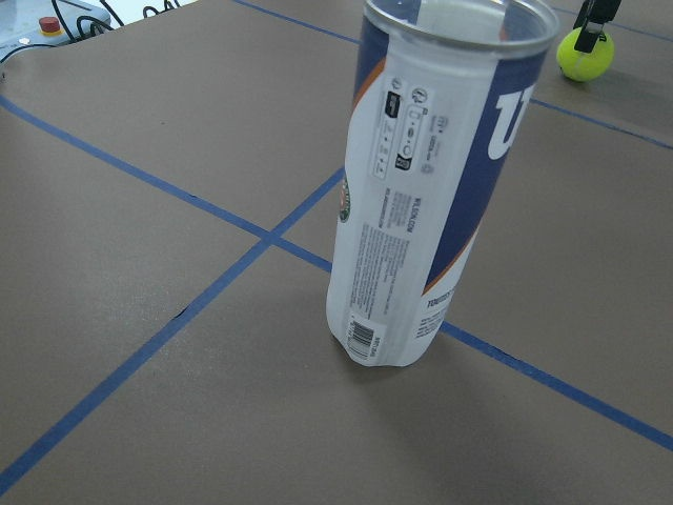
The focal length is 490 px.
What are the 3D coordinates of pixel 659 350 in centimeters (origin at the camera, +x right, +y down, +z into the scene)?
(23.0, 6.9, 34.6)

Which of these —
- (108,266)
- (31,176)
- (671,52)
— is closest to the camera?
(108,266)

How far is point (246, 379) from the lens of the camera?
30.0cm

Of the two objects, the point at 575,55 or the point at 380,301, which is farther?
the point at 575,55

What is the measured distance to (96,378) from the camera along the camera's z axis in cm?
29.2

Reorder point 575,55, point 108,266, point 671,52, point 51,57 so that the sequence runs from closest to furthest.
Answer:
point 108,266, point 51,57, point 575,55, point 671,52

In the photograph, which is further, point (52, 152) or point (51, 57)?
point (51, 57)

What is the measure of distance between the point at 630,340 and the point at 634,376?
1.24 inches

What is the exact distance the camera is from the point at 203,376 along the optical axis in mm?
299

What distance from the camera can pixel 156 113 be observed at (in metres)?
0.505

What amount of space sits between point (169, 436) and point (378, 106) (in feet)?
0.685

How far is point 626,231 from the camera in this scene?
0.439 meters

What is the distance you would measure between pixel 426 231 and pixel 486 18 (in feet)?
0.320

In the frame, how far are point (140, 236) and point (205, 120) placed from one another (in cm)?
17.8

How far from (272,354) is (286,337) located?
16 mm

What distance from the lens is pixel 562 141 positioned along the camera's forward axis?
543 millimetres

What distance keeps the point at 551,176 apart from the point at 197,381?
39.2cm

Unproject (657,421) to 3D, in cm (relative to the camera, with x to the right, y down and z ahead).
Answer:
(20.2, 10.5, 30.6)

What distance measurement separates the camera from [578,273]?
395 millimetres

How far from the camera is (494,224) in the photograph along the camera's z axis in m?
0.429

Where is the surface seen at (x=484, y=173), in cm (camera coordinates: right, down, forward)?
(6.2, -3.4, 20.5)

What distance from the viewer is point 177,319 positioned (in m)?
0.327

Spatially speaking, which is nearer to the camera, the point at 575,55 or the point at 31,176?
the point at 31,176
